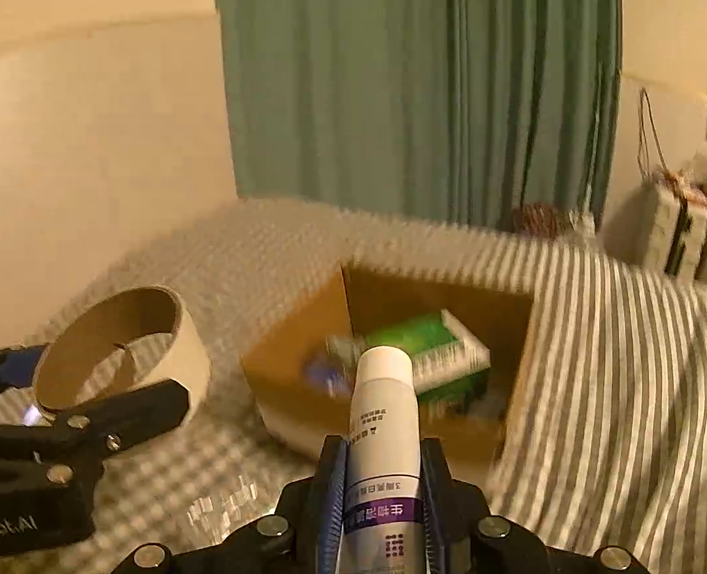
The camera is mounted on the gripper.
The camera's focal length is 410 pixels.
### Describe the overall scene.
A black gripper holds a white tube in front of an open cardboard box with a few items inside, resting on striped fabric. A roll of tape is on the left beside another dark gripper or arm. Green curtains hang in the background between pale walls.

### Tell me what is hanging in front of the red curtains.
The curtains are green, not red, and nothing is clearly hanging in front of them.

### Where along the depth axis is the striped bed @ <678, 429>, counting from the camera in cm? Say it as you would aloud.
twenty-seven centimetres

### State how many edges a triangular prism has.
A triangular prism has nine edges.

### I want to know how far the open cardboard box @ <316, 363> is from the camera. I need it in cm. Say it as you would aloud.
thirty-eight centimetres

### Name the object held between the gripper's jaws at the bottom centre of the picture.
A white tube with a purple band

### Straight-line distance, the striped bed @ <678, 429> to the white tube @ <382, 429> in cm? Say it as you would aloud.
thirty-five centimetres

